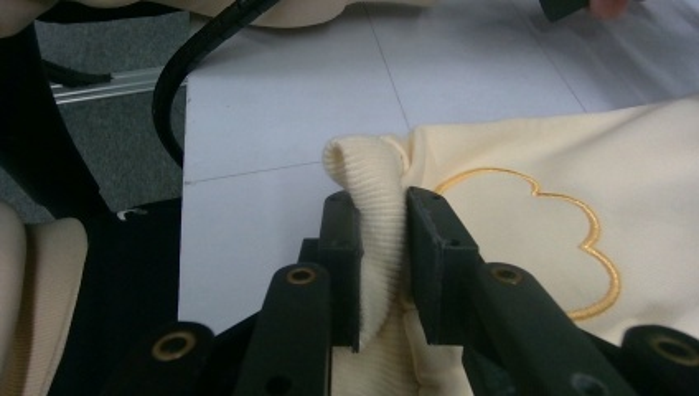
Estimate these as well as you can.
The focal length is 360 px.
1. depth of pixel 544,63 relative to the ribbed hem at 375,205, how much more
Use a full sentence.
The difference in camera distance, pixel 544,63 minus the ribbed hem at 375,205, is 0.106 m.
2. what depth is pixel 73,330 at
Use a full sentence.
The range from the camera to pixel 73,330 is 0.206 m.
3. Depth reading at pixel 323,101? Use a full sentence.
Looking through the camera, pixel 323,101 is about 0.184 m away.
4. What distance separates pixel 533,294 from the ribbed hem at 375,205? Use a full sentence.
A string stretched from pixel 533,294 to the ribbed hem at 375,205 would measure 0.043 m.
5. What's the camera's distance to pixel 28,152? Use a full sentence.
The depth at pixel 28,152 is 0.286 m.
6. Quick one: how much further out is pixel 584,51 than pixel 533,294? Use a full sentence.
Compared with pixel 533,294, pixel 584,51 is farther from the lens by 0.141 m.
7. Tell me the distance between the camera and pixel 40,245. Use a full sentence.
The estimated depth of pixel 40,245 from the camera is 0.236 m.
